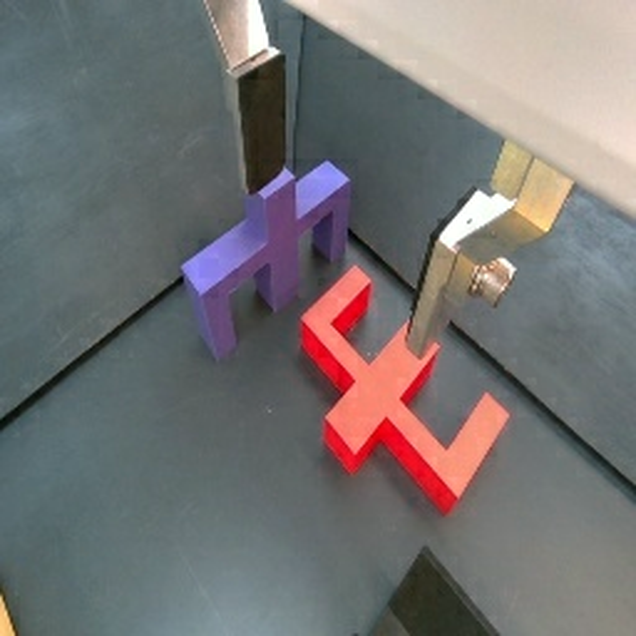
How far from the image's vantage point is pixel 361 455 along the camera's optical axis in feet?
0.94

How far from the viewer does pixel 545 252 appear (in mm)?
312

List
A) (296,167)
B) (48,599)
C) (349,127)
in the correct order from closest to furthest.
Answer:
(48,599) → (349,127) → (296,167)

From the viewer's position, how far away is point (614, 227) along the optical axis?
28.0cm

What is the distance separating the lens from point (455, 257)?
10.8cm

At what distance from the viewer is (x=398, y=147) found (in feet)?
1.25

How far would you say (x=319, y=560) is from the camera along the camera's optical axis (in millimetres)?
267

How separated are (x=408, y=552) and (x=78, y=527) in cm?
23.5

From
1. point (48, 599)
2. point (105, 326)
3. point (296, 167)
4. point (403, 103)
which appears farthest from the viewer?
point (296, 167)

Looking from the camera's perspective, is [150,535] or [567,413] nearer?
[150,535]

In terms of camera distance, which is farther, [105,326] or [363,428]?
[105,326]

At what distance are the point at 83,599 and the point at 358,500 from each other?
192 mm

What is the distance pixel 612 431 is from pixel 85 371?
0.42 meters

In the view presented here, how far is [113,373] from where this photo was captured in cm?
33.4

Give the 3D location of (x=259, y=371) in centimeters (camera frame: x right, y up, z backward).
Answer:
(-4.4, -3.3, -33.6)

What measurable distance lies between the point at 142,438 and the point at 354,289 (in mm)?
196

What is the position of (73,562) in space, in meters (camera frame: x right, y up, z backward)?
(-0.163, -0.125, -0.264)

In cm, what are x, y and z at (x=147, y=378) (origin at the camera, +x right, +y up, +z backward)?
(-13.9, -3.7, -33.2)

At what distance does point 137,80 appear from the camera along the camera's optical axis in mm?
349

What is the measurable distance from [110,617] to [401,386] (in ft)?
0.75

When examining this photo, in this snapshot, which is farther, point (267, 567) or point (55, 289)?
point (55, 289)

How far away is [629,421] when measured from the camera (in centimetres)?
28.3

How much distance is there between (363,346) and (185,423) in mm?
160
